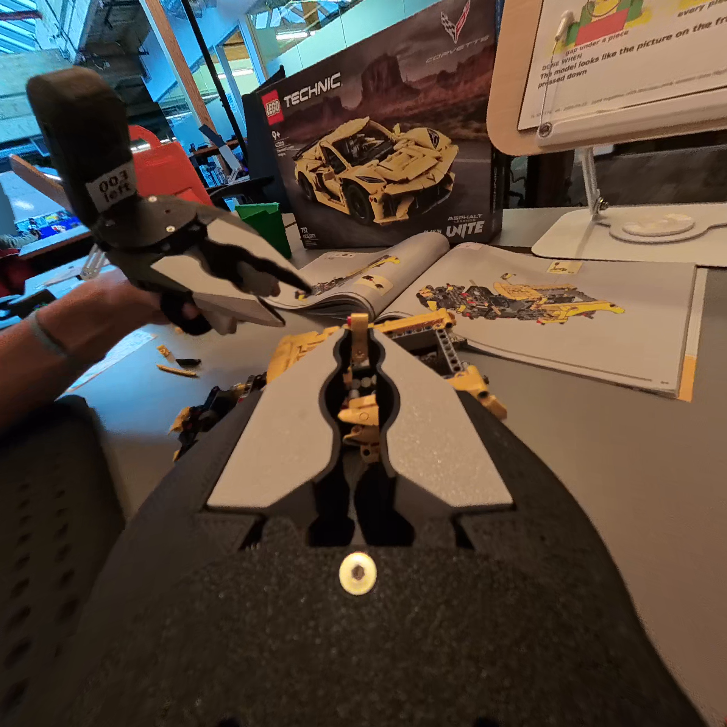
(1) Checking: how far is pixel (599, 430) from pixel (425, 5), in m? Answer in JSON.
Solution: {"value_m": 4.717}
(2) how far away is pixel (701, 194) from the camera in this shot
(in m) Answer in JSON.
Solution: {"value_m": 1.908}
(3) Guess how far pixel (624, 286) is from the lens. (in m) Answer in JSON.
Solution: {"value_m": 0.297}
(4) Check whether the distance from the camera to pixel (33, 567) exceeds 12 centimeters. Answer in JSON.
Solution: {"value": true}
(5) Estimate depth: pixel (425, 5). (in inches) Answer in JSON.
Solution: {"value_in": 122.2}
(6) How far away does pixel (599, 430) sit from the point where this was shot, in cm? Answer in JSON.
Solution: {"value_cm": 19.4}
